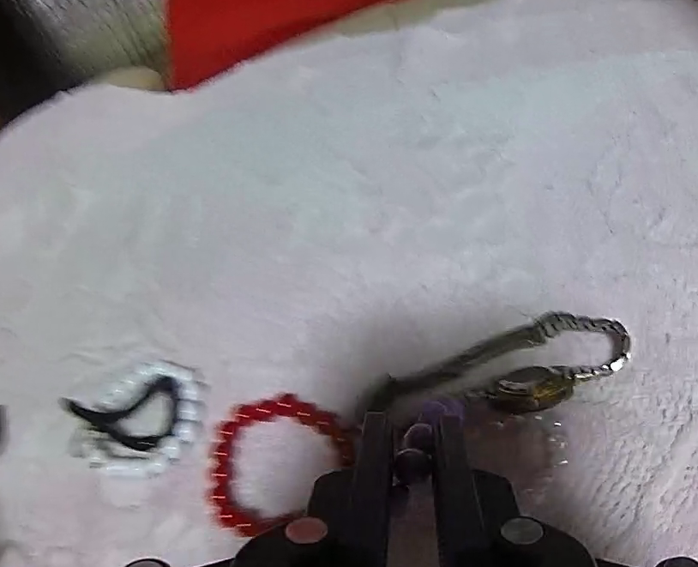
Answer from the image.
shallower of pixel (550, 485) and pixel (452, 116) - Pixel (550, 485).
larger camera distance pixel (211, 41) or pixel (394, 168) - Pixel (211, 41).
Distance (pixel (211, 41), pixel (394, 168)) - 53.5 cm.
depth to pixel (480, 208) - 23.1 cm.
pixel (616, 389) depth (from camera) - 15.3 cm.
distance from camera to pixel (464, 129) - 27.5 cm.
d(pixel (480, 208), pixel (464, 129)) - 6.7 cm.
